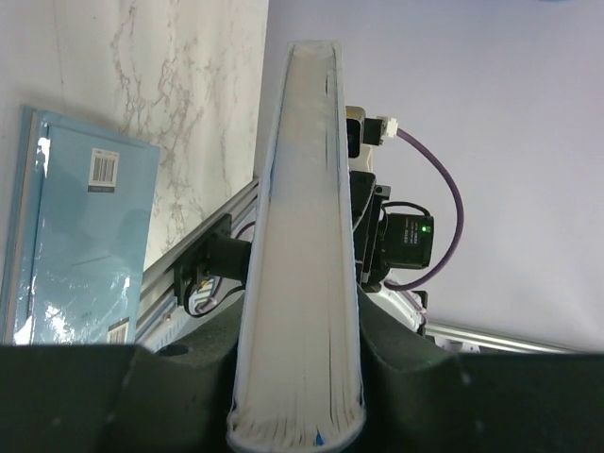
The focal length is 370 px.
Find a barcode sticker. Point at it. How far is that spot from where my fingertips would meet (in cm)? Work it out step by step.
Where the fingertips would meet: pixel (303, 274), depth ≈ 14.9 cm
Barcode sticker: pixel (104, 164), depth ≈ 28.0 cm
Ahead = object depth - fingertip depth = 28.0 - 14.9 = 13.1 cm
Right of the fingertips ≈ -15.4 cm
Down from the fingertips ≈ -6.7 cm
Straight-line distance = √(ahead² + right² + down²) = √(13.1² + (-15.4)² + (-6.7)²) = 21.3 cm
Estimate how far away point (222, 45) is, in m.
0.497
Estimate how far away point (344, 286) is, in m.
0.090
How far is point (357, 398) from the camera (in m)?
0.072
